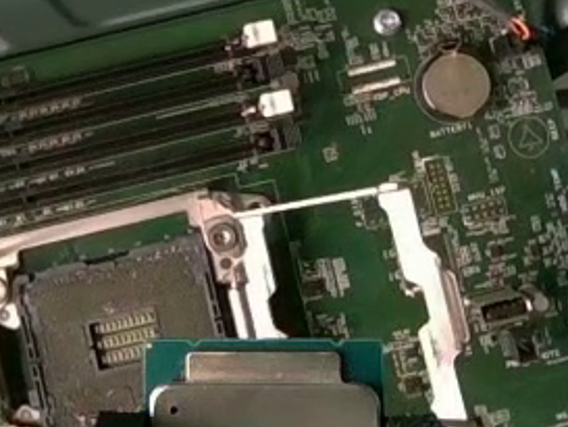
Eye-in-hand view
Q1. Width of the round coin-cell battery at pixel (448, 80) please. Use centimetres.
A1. Approx. 2.1 centimetres

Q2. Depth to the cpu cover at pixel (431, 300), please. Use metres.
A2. Approx. 0.244 metres

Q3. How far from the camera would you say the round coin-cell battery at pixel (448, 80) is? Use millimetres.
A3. Approx. 246 millimetres

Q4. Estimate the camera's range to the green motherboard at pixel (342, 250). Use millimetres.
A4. Approx. 247 millimetres

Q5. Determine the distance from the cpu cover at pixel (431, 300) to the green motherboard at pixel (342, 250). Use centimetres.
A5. Approx. 3.0 centimetres

